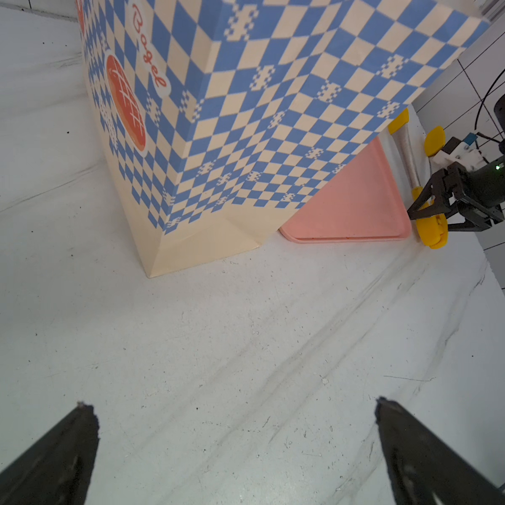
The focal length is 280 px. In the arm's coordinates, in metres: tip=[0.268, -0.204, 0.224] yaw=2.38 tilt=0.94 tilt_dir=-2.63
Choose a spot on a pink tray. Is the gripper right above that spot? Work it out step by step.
Pink tray: pixel (357, 209)
Spot straight below the gripper: (145, 396)
Error right in the picture ≈ 0.312 m
Error up in the picture ≈ 0.260 m
Picture right, in the arm's axes = (cos(yaw), sin(yaw)) = (cos(2.38), sin(2.38)) = (-0.724, 0.690)
Picture up, in the arm's axes = (-sin(yaw), cos(yaw)) = (-0.690, -0.724)
Move = error right * picture right + error up * picture up = 0.312 * (-0.724, 0.690) + 0.260 * (-0.690, -0.724) = (-0.405, 0.027) m
Goal = tip + move = (0.268, -0.204) + (-0.405, 0.027) = (-0.137, -0.177) m
Length of the move = sqrt((-0.405)^2 + 0.027^2) = 0.406 m
Lined up (within 0.02 m)? 0.406 >= 0.02, so no
